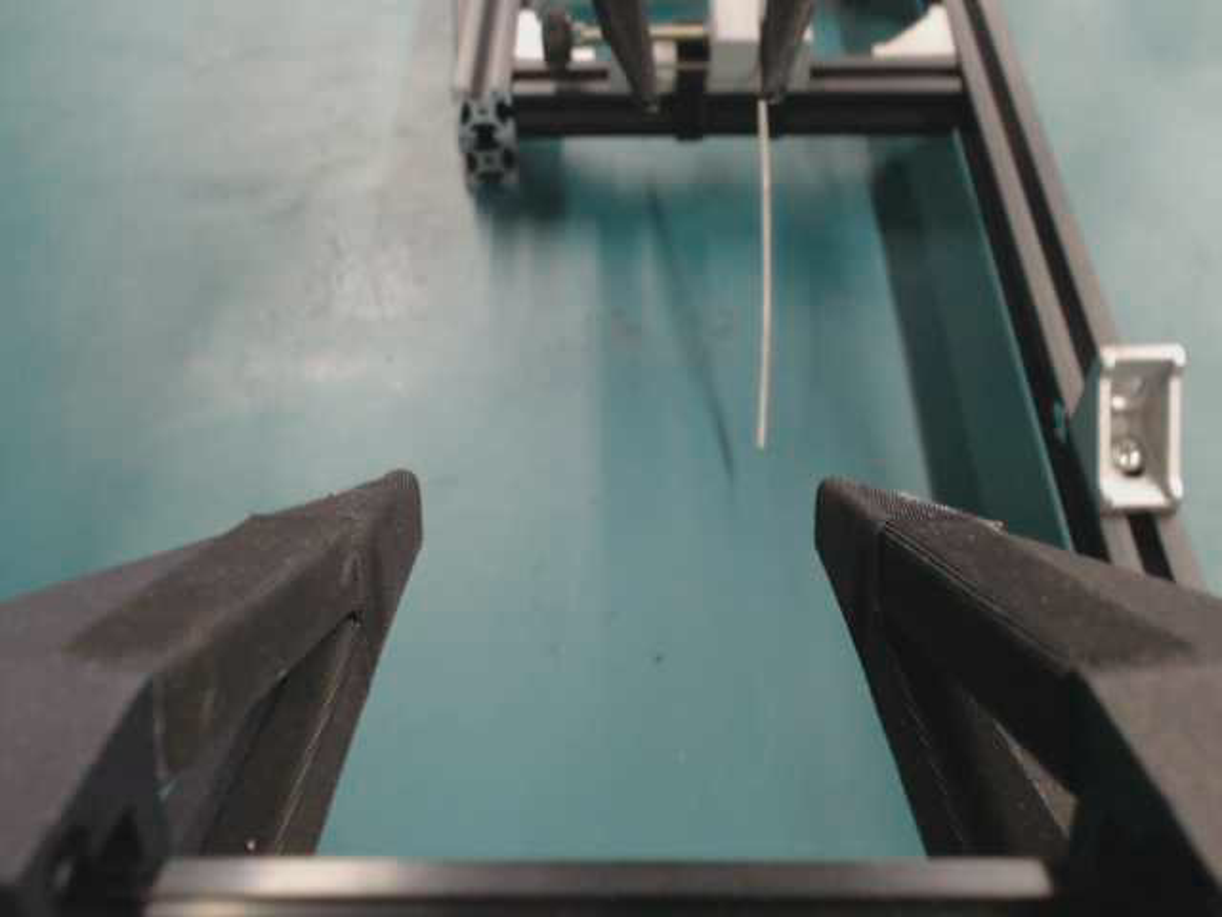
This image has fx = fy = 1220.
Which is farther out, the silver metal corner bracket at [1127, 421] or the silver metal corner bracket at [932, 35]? silver metal corner bracket at [932, 35]
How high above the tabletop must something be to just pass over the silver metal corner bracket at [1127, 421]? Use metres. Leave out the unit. 0.062
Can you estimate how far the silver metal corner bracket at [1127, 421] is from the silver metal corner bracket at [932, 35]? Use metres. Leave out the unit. 0.186
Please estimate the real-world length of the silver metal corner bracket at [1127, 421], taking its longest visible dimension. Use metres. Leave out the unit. 0.038
